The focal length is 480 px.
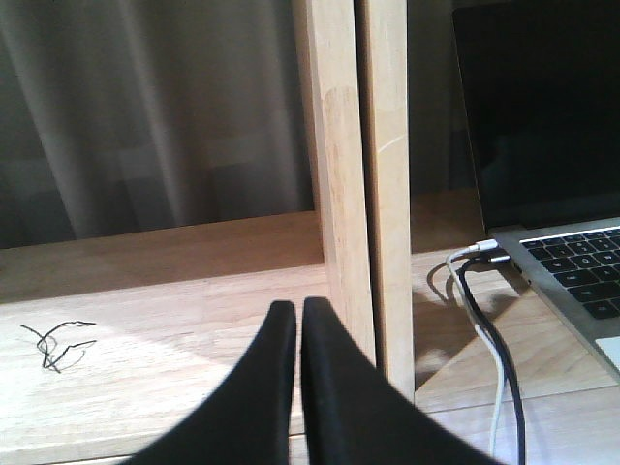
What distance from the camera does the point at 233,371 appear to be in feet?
0.279

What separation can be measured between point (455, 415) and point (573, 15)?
385 millimetres

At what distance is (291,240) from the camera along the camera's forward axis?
0.513m

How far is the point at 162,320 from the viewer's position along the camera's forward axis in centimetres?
41.0

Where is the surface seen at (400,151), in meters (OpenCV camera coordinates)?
(0.051, -0.030, 0.242)

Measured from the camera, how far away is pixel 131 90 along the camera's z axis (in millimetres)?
581

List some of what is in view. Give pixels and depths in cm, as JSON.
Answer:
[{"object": "laptop", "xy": [572, 262], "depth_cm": 40.0}, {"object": "shelf board", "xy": [145, 320], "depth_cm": 41.2}, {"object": "upright panel", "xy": [354, 194], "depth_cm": 24.4}]

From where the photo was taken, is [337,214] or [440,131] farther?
[440,131]

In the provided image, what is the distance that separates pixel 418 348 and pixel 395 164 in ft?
0.548

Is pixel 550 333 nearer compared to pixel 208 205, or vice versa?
pixel 550 333

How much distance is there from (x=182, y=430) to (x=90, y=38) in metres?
0.580

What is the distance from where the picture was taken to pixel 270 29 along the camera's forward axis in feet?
1.852

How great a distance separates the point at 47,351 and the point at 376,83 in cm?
33.7

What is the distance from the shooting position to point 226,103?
0.597 meters

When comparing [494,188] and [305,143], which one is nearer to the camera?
[494,188]

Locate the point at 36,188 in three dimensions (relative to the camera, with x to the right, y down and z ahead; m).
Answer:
(-0.340, -0.031, 0.624)

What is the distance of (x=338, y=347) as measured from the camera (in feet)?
0.299

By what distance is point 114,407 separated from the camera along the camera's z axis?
326 millimetres
